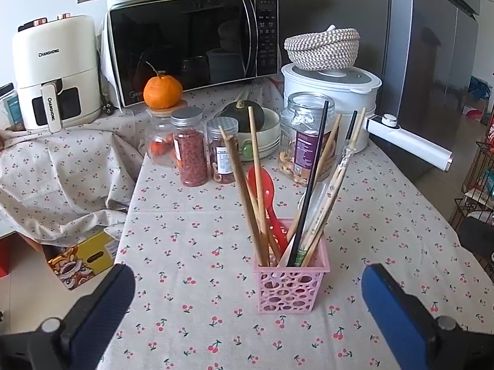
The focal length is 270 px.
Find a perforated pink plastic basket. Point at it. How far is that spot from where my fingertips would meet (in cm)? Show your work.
Where the fingertips would meet: pixel (246, 260), depth ≈ 13.1 cm
Perforated pink plastic basket: pixel (284, 290), depth ≈ 28.0 cm
Forward = object depth - fingertip depth = 28.0 - 13.1 = 14.9 cm
Right of the fingertips ≈ 4.1 cm
Down from the fingertips ≈ 7.4 cm
Straight-line distance = √(forward² + right² + down²) = √(14.9² + 4.1² + 7.4²) = 17.1 cm
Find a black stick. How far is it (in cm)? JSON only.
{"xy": [306, 198], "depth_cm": 28.2}
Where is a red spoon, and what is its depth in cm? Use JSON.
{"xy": [267, 182], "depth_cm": 30.1}
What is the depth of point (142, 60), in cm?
53.5
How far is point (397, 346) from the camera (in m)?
0.07
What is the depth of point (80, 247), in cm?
62.5
